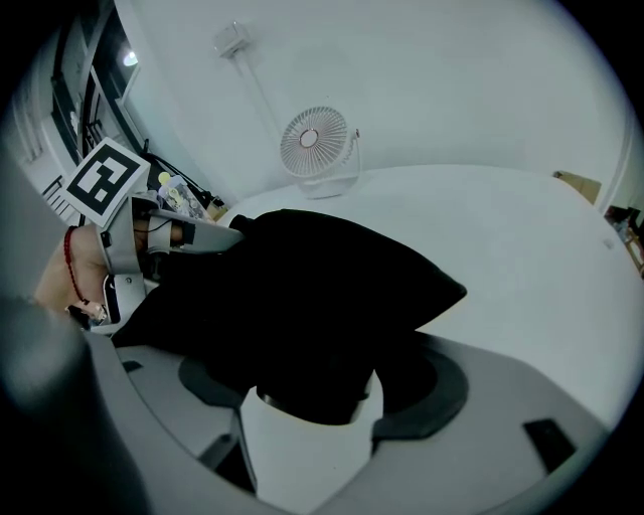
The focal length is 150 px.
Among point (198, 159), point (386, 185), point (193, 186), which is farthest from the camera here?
point (193, 186)

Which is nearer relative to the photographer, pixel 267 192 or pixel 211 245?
pixel 211 245

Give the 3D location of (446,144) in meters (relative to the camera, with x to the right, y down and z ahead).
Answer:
(0.343, -0.300, 0.289)

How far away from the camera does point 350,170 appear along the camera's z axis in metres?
0.297

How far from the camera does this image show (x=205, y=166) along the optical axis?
0.471 m

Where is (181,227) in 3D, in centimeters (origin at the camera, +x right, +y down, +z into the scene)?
(-11.7, -2.2, 10.1)

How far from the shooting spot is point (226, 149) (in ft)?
1.404

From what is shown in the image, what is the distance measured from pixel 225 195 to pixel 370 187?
1.953 ft

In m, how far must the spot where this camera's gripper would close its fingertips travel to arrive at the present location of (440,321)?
0.126

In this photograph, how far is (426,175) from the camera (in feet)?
0.863

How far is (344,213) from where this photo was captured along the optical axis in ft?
0.860

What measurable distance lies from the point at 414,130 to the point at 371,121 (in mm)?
115

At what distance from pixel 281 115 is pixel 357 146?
0.942 feet

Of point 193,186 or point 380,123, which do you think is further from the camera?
point 193,186

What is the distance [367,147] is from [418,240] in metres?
0.335

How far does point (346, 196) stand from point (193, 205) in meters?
0.441

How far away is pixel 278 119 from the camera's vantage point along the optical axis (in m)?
0.349

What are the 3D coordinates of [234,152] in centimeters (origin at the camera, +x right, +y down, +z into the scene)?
(-30.2, -35.9, 43.6)

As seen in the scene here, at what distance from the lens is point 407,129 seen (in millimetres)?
300

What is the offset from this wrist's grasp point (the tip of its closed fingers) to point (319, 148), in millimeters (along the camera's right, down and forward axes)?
(5, -241, 132)

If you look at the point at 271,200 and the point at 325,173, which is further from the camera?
the point at 271,200

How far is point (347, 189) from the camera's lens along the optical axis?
0.301 metres

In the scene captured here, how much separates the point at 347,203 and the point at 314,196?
96mm

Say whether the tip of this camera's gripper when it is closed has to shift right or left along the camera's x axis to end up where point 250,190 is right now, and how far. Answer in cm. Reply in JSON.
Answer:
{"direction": "left", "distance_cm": 27.6}

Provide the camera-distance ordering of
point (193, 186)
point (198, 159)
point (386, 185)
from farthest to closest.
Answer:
point (193, 186), point (198, 159), point (386, 185)

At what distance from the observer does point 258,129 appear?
1.230 ft
